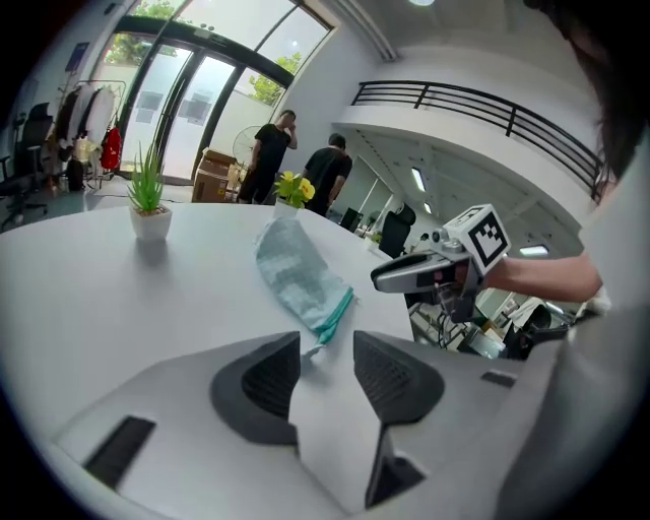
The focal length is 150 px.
From where the camera stands, is point (308, 264) or point (308, 148) closer?
(A) point (308, 264)
(B) point (308, 148)
A
Nearer to camera: point (256, 258), or point (248, 158)?
(A) point (248, 158)
(B) point (256, 258)
B
Please report the distance between the lens and point (214, 329).
(A) 0.24 m
(B) 0.12 m
(C) 0.06 m
(D) 0.03 m
B
